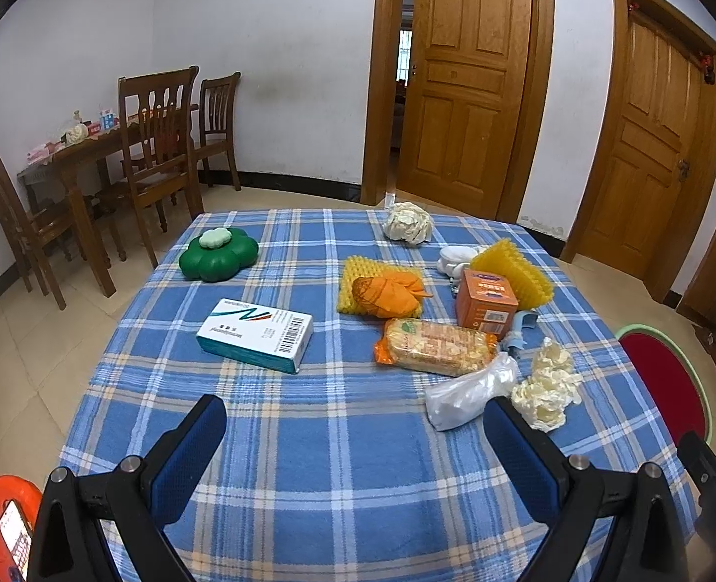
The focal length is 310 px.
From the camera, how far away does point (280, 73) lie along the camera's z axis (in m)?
1.576

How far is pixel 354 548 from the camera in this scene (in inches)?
5.03

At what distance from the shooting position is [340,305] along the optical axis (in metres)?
0.283

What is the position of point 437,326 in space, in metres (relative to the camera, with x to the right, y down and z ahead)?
(0.067, 0.029, 0.249)

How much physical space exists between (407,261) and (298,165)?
6.046 feet

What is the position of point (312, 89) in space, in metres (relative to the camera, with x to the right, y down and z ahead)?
(-0.276, -1.255, 1.598)

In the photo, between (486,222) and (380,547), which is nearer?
(380,547)

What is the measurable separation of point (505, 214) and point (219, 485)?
1.881m

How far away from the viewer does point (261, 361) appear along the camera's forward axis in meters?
0.226

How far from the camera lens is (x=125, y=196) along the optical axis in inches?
38.95

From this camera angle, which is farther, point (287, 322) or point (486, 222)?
point (486, 222)

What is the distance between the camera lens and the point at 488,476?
163 millimetres

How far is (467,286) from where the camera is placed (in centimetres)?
25.9

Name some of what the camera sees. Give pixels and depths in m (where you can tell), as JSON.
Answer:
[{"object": "yellow ridged foam sheet", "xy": [351, 278]}, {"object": "blue plaid tablecloth", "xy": [340, 502], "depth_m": 0.152}, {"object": "green flower-shaped container", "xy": [218, 254], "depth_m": 0.312}]

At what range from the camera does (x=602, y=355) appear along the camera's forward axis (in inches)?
9.86

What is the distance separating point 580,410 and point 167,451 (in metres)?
0.287

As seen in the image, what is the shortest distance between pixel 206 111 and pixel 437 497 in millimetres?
2543

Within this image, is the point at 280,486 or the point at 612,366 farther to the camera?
the point at 612,366
